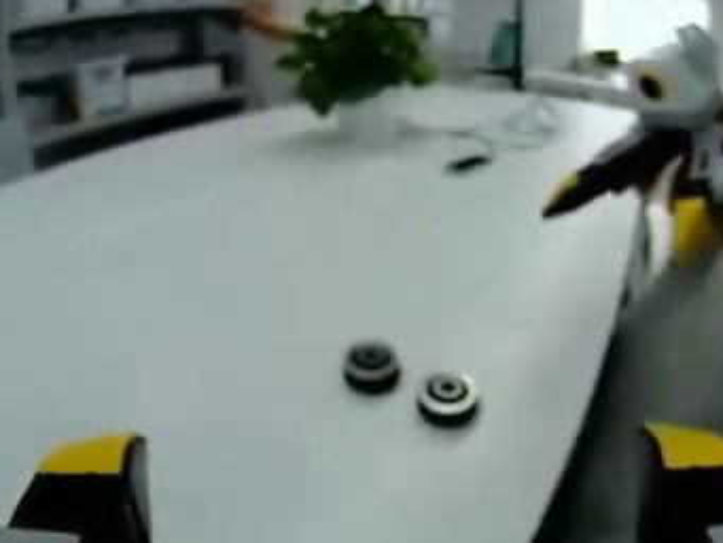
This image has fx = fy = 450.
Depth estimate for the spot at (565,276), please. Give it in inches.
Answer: 18.0 inches
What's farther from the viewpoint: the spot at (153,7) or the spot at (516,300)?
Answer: the spot at (153,7)
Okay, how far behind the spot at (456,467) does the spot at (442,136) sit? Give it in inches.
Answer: 30.4 inches
